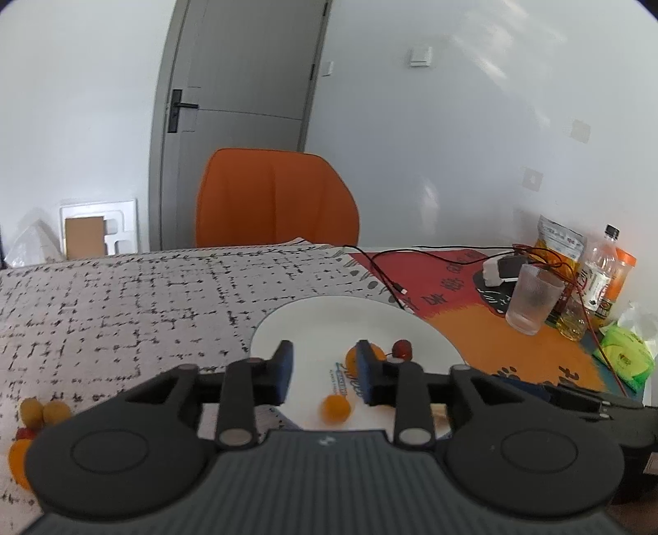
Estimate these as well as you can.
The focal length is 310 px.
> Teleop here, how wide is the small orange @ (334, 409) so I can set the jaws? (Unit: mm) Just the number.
24
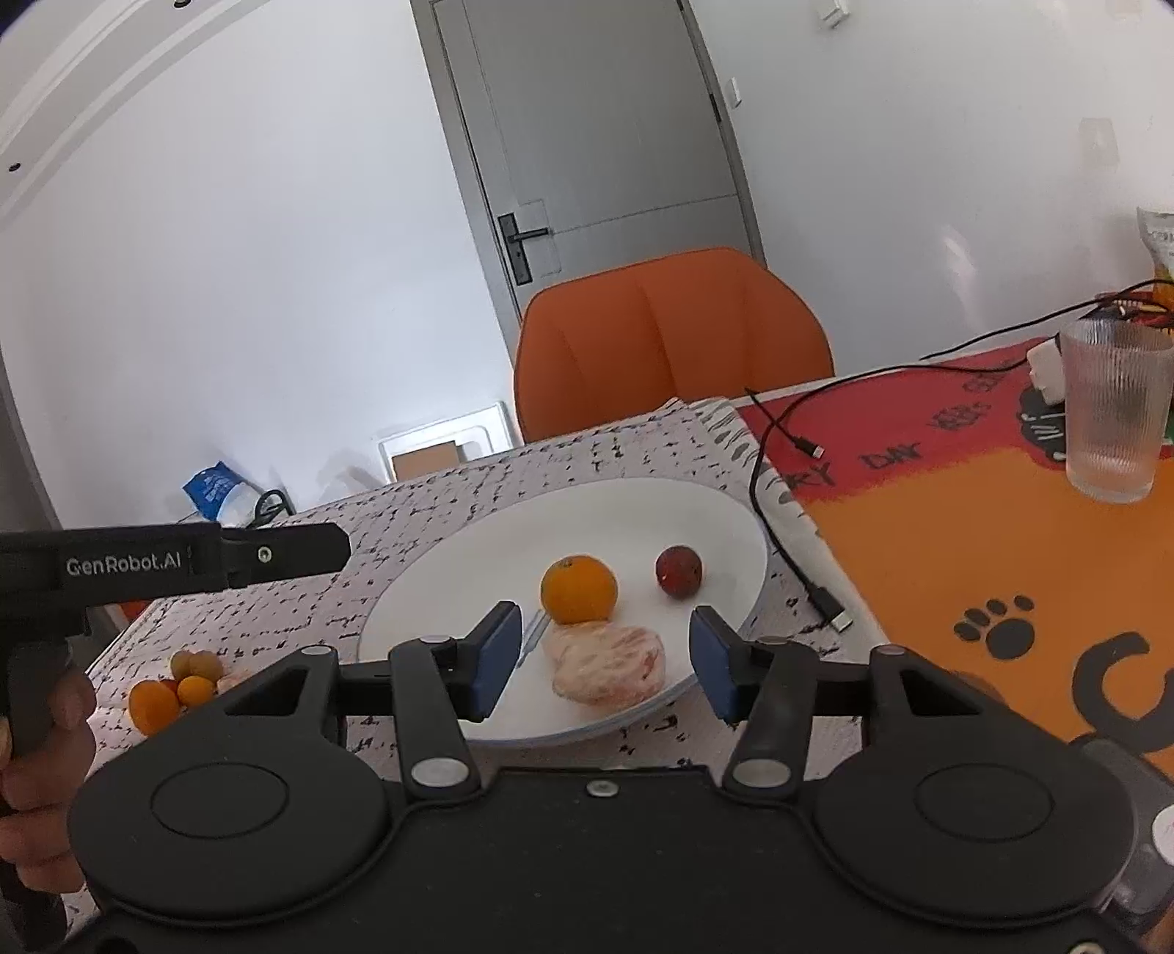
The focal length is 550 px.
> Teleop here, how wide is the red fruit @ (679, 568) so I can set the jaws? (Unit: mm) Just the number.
23
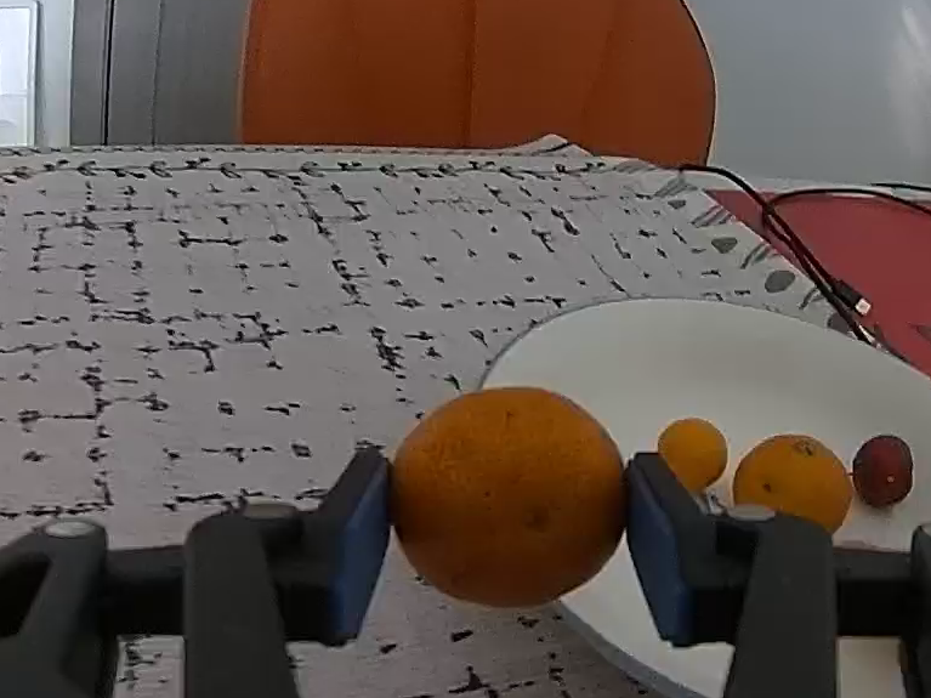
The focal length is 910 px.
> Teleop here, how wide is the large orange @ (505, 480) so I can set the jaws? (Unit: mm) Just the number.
35
